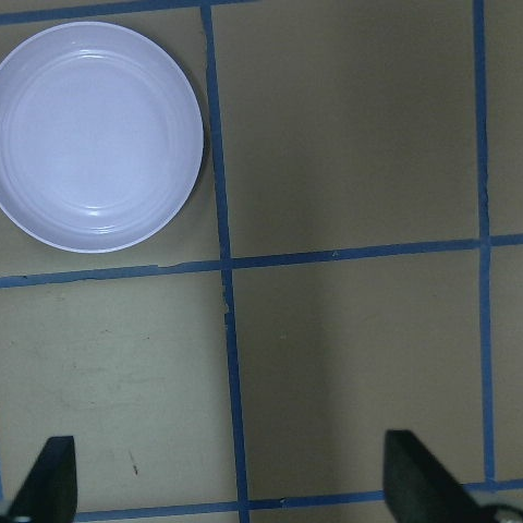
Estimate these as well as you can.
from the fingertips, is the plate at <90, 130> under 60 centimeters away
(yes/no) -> Yes.
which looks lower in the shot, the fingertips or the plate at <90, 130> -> The fingertips.
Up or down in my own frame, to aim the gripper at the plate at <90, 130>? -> Up.
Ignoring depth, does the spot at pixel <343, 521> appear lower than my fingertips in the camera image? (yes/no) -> Yes.
